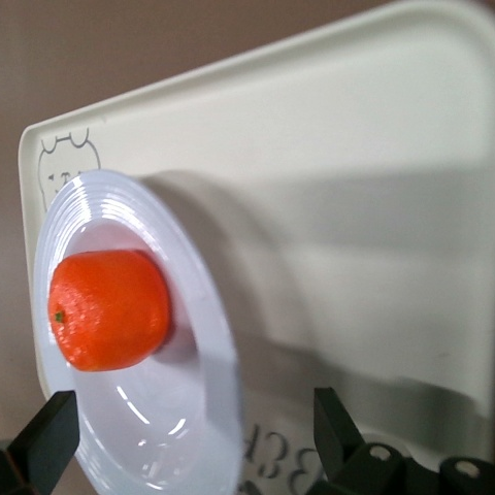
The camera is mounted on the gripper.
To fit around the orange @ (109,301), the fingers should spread 6.8 cm.
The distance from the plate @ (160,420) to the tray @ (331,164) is 20.2 cm.
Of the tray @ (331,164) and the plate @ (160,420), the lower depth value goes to the tray.
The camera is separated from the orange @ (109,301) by 21.4 cm.
